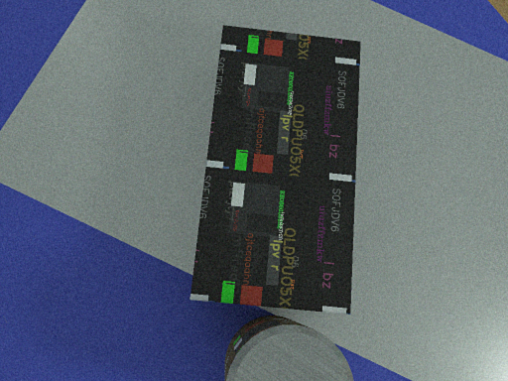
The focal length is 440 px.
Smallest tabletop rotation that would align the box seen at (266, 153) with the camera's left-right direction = 85 deg
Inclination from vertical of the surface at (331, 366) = 90 deg
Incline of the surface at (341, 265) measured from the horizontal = 0 deg
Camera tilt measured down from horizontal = 76 deg
